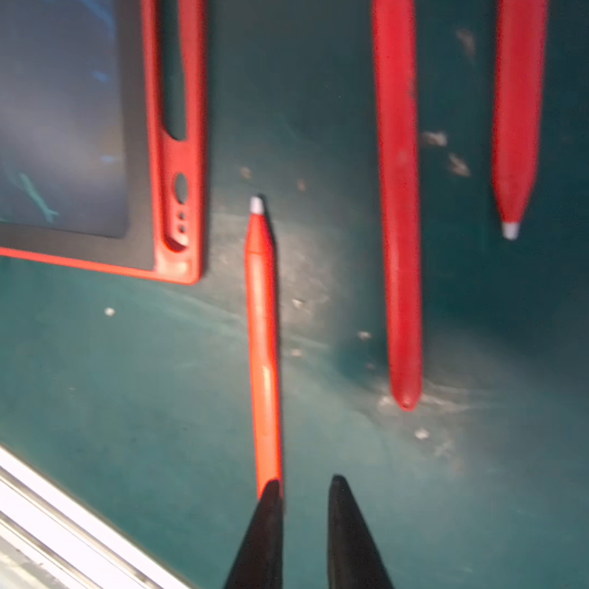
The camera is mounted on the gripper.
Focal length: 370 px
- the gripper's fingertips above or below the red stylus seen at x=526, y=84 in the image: below
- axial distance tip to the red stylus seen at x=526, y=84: 0.03 m
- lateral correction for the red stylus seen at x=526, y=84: right
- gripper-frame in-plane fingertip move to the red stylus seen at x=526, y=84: right 0.05 m, up 0.09 m
